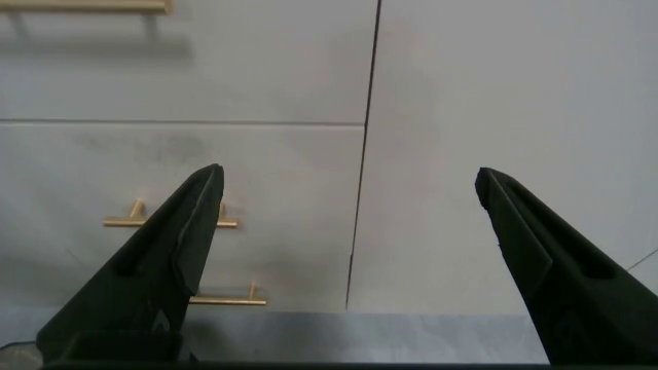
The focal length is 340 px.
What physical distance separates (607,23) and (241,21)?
0.284 metres

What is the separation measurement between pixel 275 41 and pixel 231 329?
64.4 centimetres

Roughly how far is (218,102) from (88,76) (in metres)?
0.106

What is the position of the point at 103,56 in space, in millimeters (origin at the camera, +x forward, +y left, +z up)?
(268, 180, 103)

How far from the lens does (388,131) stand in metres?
0.348

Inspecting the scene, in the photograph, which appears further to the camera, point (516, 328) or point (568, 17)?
point (516, 328)

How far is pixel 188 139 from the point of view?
0.345 meters

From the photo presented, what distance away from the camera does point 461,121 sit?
34.2 centimetres

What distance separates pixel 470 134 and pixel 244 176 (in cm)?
25.6

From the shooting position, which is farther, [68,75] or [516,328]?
[516,328]

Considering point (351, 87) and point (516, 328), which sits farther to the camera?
point (516, 328)

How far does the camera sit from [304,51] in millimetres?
273

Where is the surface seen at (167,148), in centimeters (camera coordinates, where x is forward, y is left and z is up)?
(35.4, 16.9, 3.7)

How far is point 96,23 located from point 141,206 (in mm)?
242

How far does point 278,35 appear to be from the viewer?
0.855 ft

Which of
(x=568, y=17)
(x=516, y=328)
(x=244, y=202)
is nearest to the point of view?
(x=568, y=17)

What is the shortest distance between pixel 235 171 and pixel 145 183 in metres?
0.114

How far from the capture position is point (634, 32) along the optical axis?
26.6cm

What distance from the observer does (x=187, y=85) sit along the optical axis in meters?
0.293

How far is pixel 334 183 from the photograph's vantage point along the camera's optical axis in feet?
1.342

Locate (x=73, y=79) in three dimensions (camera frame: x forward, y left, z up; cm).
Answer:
(28.4, 21.7, 8.9)

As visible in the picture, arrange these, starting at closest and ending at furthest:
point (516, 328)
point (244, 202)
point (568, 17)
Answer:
point (568, 17), point (244, 202), point (516, 328)

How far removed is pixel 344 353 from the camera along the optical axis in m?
0.686
